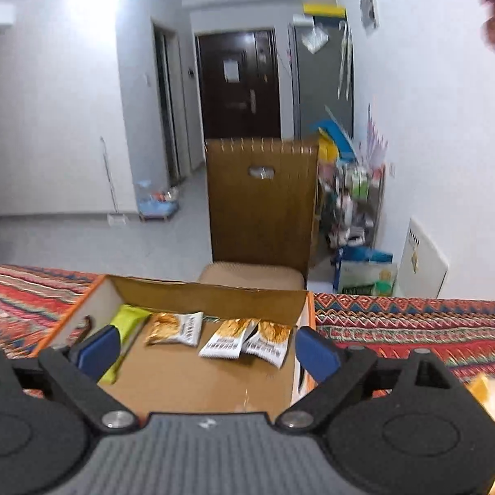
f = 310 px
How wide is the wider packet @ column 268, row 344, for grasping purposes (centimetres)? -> 5.0 cm
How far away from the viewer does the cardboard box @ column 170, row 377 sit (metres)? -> 0.372 m
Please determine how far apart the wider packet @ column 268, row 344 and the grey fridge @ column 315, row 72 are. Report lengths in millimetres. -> 2638 mm
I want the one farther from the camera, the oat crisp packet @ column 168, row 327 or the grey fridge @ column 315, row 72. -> the grey fridge
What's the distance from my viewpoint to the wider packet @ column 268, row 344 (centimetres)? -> 38.8 cm
